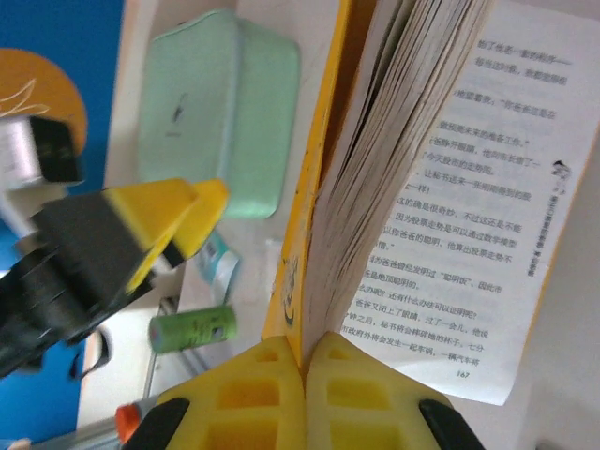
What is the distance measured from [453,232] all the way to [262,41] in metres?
0.30

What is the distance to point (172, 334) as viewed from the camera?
461mm

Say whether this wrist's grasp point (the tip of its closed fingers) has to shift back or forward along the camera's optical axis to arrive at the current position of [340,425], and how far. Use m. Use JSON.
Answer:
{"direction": "back", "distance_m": 0.036}

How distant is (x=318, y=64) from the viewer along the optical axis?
15.97 inches

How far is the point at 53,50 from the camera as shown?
0.47 meters

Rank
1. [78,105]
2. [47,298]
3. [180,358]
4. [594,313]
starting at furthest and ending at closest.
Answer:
[180,358]
[78,105]
[594,313]
[47,298]

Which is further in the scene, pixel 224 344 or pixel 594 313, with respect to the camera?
pixel 224 344

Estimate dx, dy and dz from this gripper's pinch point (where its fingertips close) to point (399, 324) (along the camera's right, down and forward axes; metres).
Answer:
(0.057, 0.023, 0.113)

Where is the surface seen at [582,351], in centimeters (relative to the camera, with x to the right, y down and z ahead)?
(18.0, 8.1, 23.0)

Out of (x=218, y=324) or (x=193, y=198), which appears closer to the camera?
(x=193, y=198)

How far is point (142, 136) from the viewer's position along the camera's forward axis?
21.44 inches

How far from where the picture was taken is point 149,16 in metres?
0.53

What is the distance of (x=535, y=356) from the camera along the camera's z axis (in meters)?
0.25

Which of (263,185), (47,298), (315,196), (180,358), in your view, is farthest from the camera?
(180,358)

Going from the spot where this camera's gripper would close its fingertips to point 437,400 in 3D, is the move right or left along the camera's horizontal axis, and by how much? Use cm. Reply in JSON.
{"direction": "right", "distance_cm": 2.3}

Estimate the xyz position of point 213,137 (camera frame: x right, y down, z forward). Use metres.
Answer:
(-0.090, -0.093, 0.394)

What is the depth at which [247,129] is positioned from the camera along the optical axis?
0.40 metres

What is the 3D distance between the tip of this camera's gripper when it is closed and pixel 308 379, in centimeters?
2.4

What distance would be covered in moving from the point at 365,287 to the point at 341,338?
0.12 m

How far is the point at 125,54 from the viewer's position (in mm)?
527

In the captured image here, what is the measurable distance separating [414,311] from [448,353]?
0.03 metres

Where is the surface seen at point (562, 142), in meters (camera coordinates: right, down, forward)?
(0.148, -0.045, 0.202)

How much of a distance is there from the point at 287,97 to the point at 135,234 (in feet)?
0.97

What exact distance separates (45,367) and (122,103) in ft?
1.50

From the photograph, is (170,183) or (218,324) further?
(218,324)

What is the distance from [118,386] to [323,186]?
81.9 cm

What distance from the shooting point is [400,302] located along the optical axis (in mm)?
208
